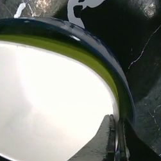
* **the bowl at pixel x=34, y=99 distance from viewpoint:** 0.19 m.
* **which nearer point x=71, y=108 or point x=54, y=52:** Point x=54, y=52.
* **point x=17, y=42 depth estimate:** 0.13 m.
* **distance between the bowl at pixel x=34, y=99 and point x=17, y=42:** 0.07 m.
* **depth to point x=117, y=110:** 0.13 m.
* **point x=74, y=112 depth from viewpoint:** 0.18 m.
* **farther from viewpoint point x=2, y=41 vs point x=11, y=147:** Point x=11, y=147.
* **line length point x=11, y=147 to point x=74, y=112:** 0.05 m.
